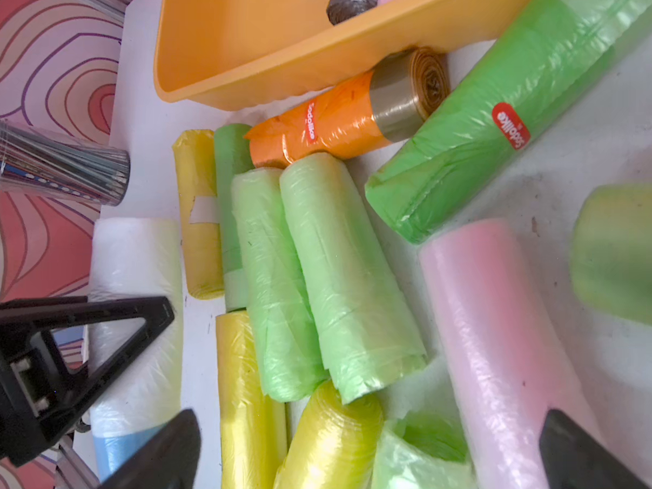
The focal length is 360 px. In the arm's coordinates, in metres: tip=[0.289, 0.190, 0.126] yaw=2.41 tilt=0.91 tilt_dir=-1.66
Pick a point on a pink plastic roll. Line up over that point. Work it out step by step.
Pink plastic roll: pixel (501, 349)
Going straight down, the gripper lands at: (477, 387)
Offset right in the image ≈ 0.011 m
Offset up in the image ≈ 0.015 m
Image right, in the arm's axes = (cos(yaw), sin(yaw)) = (cos(2.41), sin(2.41)) = (-0.744, 0.668)
Image up, in the arm's axes = (-sin(yaw), cos(yaw)) = (-0.668, -0.744)
Move = offset right × image right + offset up × image up = 0.011 × (-0.744, 0.668) + 0.015 × (-0.668, -0.744) = (-0.018, -0.004) m
Target = tip + move = (0.289, 0.190) + (-0.018, -0.004) = (0.271, 0.186) m
Distance to move = √((-0.018)² + (-0.004)²) = 0.018 m
Already lined up (within 0.02 m)? 0.018 < 0.02, so yes
